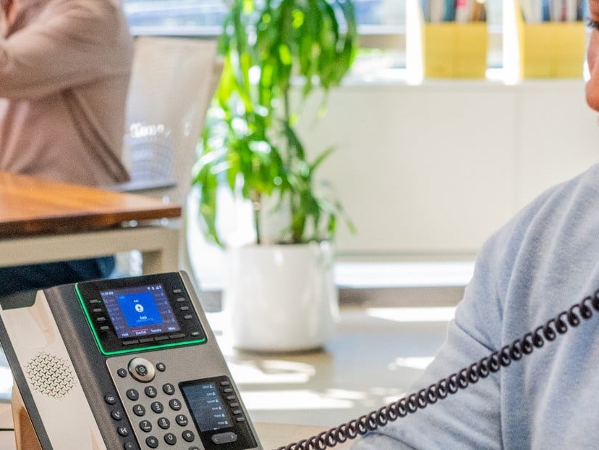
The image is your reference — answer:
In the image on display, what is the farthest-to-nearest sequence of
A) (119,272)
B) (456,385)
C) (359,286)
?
(359,286), (119,272), (456,385)

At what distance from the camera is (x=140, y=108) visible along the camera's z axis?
13.1 feet

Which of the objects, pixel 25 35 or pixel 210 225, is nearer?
pixel 25 35

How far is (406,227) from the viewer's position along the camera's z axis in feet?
16.6

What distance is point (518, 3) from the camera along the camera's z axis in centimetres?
507

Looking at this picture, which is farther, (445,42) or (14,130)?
(445,42)

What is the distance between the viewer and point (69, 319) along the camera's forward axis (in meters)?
1.44

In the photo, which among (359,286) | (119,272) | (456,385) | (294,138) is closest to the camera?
(456,385)

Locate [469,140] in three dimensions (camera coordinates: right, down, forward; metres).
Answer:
(0.58, -0.29, 5.00)

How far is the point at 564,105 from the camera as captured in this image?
195 inches

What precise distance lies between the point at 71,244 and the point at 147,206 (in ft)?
0.58

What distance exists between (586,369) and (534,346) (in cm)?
5

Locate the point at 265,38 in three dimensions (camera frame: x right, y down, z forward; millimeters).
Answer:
(-100, -558, 4433)

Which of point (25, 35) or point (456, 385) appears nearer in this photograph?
point (456, 385)

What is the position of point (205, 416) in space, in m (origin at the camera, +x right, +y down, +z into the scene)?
(-0.09, 0.19, 1.46)

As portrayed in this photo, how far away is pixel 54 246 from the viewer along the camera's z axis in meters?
2.72

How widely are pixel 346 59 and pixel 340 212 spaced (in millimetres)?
577

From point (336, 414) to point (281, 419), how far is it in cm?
16

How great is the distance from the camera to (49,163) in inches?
148

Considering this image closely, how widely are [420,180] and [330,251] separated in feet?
1.77

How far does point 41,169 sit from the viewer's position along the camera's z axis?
12.3ft

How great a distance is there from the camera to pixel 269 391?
4.15 metres

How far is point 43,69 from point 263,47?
94cm
